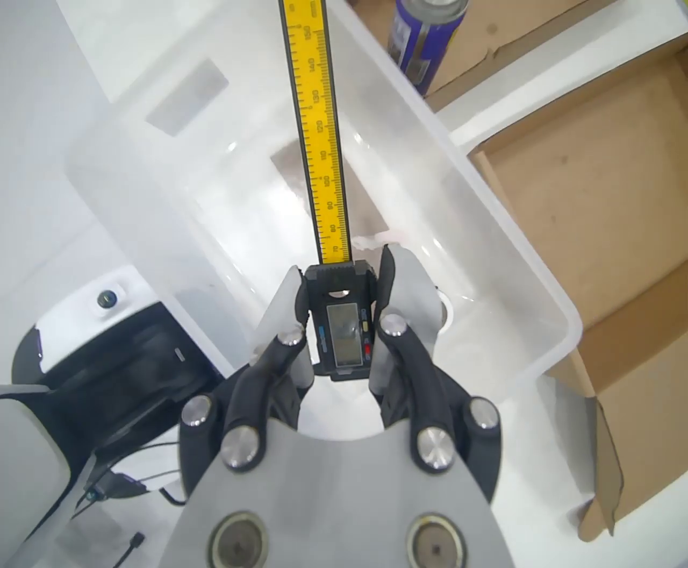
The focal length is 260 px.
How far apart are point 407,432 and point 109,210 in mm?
202

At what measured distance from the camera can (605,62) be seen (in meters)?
0.225

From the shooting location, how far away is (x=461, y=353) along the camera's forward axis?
24.1cm

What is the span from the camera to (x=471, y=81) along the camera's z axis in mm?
202

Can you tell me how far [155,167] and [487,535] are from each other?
28.0 cm

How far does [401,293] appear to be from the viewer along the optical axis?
9.6 centimetres

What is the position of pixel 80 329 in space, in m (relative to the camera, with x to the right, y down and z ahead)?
(-0.685, 0.148, 0.627)

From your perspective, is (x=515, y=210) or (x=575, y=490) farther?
(x=575, y=490)

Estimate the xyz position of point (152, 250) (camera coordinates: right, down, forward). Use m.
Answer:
(-0.126, -0.015, 0.166)

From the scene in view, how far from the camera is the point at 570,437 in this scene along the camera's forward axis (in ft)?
0.848

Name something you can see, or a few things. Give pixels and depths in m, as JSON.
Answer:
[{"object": "digital caliper", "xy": [320, 134], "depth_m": 0.096}]

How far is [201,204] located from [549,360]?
0.992 feet

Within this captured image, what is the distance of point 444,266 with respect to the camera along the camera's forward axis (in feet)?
0.799

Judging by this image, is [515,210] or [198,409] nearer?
[198,409]

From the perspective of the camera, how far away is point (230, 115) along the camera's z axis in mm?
234

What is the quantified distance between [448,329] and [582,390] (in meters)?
0.111

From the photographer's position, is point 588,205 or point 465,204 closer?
point 465,204

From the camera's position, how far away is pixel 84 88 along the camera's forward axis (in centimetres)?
54.4
